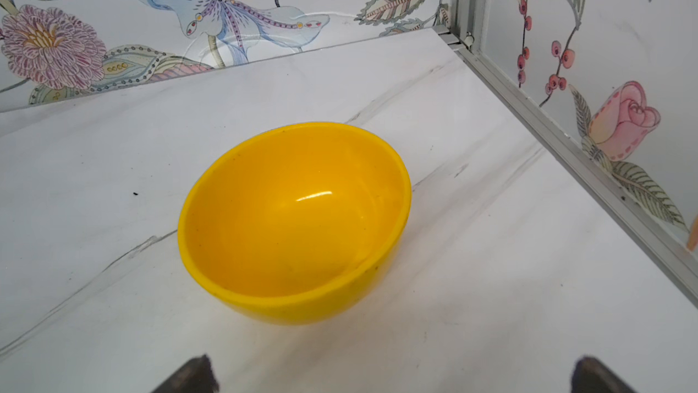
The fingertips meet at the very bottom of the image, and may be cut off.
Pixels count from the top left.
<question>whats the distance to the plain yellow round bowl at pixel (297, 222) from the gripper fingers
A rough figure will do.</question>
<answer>About 6 in straight-line.</answer>
